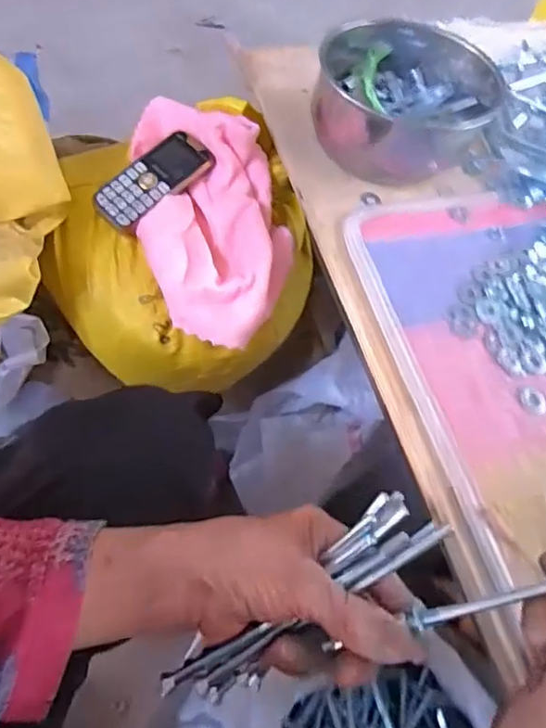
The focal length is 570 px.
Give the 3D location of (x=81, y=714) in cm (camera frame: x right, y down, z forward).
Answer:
(-24.3, 41.0, 78.1)

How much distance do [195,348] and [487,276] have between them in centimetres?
26.0

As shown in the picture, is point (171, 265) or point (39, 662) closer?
point (39, 662)

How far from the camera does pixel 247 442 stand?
0.716 metres

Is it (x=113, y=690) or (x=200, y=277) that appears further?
(x=113, y=690)

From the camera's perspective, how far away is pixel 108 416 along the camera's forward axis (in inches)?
17.31

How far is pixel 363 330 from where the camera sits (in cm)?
48.0

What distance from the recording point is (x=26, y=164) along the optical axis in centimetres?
45.4

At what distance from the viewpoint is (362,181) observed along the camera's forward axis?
0.537 m

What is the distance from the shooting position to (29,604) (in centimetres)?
33.6

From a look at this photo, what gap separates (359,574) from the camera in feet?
1.170

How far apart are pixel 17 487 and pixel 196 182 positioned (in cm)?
31.9

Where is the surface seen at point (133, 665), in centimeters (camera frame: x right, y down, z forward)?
(-18.6, 36.2, 80.0)

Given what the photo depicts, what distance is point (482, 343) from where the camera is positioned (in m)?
0.473

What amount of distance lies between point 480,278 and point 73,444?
355 millimetres

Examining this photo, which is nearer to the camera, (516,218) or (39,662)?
(39,662)

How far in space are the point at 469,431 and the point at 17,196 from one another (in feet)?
1.332

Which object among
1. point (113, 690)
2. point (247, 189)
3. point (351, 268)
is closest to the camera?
point (351, 268)

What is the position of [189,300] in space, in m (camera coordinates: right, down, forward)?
(-0.077, -0.060, 0.506)

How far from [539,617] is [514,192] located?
0.372 meters

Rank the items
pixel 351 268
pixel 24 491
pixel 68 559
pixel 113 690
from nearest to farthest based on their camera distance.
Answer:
pixel 68 559, pixel 24 491, pixel 351 268, pixel 113 690

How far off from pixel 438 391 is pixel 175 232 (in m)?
0.260

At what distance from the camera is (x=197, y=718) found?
474 mm
